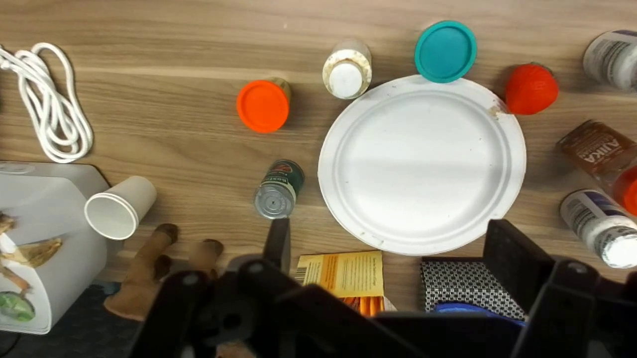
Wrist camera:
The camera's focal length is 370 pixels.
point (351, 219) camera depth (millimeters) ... 447
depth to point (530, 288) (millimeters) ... 128
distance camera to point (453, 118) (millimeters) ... 386
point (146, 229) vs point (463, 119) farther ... point (146, 229)
